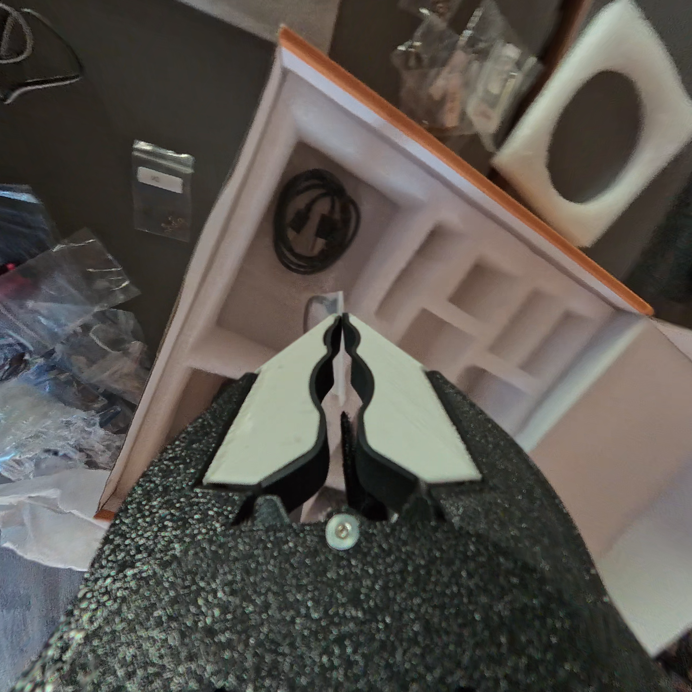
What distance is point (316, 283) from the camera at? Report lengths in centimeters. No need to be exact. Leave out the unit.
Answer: 25
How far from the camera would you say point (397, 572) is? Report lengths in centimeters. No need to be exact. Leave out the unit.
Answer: 5
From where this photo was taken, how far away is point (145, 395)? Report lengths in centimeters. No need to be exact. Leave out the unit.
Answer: 19
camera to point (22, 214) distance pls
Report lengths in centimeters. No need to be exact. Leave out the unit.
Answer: 22
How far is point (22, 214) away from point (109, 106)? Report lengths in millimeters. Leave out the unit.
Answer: 104
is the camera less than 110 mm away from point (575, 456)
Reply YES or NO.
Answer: NO
